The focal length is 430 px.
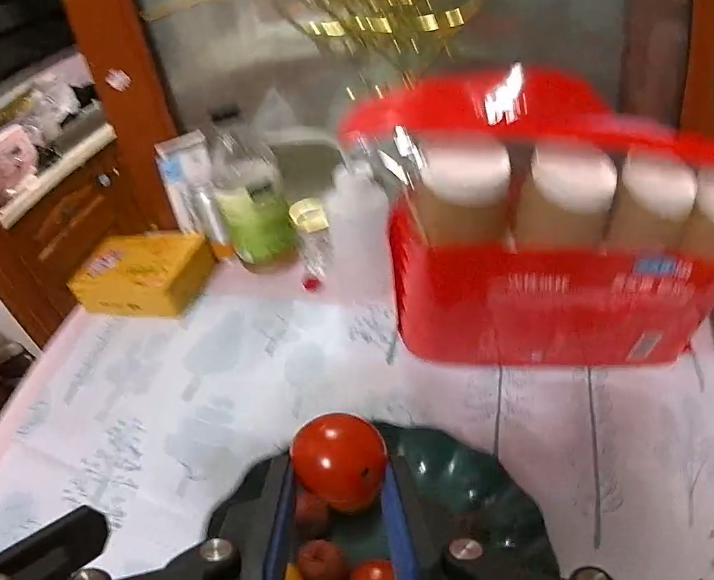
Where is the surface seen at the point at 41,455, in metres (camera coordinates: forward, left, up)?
(0.329, 0.332, -0.160)

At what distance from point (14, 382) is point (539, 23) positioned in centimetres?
164.6

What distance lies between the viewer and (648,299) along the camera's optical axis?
257 mm

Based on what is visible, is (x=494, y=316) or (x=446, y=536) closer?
(x=446, y=536)

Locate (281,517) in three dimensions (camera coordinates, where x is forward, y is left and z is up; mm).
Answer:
(88, 17, -53)

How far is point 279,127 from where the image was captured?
1.610 ft

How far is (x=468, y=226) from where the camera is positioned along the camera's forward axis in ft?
0.794

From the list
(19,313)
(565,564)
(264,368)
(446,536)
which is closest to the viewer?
(446,536)

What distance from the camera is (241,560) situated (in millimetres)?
71

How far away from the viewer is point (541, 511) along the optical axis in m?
0.227

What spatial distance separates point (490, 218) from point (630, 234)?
9.7cm

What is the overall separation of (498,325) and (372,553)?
7.31 inches

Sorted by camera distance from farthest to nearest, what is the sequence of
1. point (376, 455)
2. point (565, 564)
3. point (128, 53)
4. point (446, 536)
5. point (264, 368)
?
point (128, 53) → point (264, 368) → point (565, 564) → point (376, 455) → point (446, 536)

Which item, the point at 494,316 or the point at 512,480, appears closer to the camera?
the point at 512,480

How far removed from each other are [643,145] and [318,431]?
248mm

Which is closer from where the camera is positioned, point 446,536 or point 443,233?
point 446,536

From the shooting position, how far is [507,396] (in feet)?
1.076

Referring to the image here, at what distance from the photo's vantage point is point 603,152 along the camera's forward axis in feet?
0.737

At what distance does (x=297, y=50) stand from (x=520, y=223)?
0.332 metres

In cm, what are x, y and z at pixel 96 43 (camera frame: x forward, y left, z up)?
(40.7, 32.4, 33.7)

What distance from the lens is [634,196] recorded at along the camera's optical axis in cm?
22.0

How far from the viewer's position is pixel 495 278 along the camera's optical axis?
264 millimetres

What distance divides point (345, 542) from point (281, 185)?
0.348m
